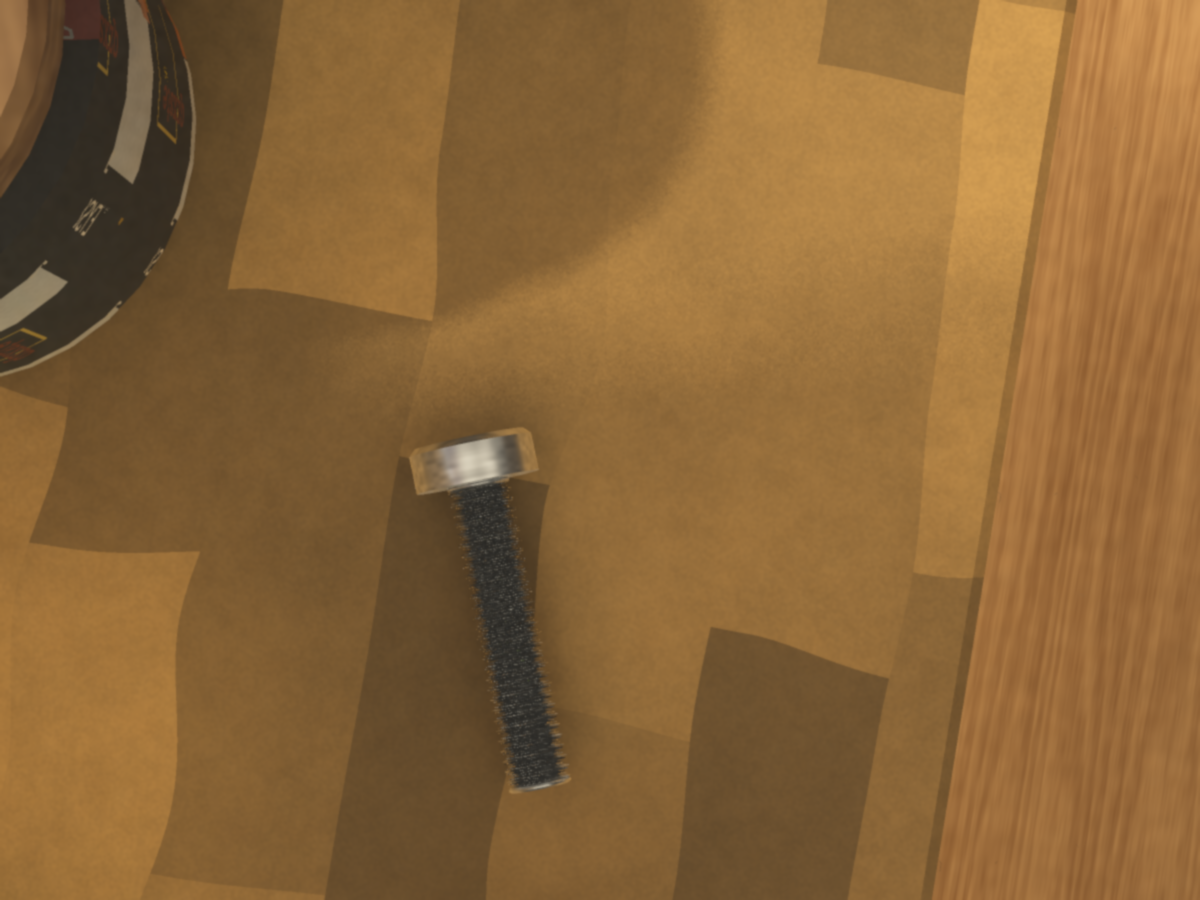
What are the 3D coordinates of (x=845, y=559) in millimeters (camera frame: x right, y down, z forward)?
(38, 17, 473)

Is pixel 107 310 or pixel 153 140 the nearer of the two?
pixel 153 140

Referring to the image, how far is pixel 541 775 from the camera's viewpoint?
1.506ft

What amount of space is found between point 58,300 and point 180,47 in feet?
0.185

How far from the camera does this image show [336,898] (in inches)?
18.54

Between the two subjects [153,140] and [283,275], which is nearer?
[153,140]

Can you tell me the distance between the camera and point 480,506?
1.509 feet

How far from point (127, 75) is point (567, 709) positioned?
12.8 centimetres

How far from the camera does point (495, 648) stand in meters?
0.461

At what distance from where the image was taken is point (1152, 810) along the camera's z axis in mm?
1418

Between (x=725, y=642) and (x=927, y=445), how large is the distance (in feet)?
0.145

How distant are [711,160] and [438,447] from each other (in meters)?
0.064

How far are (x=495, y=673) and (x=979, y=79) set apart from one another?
0.120m

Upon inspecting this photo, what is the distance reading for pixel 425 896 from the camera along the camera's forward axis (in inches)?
18.54

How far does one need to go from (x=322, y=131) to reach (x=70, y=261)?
0.072 meters

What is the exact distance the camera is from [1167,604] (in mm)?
1421

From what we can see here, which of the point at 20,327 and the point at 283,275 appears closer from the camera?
the point at 20,327

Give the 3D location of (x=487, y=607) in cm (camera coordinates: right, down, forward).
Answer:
(-1.7, 2.4, 46.2)

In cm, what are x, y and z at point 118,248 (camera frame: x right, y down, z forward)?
(-6.9, -2.9, 43.6)

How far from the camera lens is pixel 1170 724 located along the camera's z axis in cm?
141.9

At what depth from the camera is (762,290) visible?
474 mm
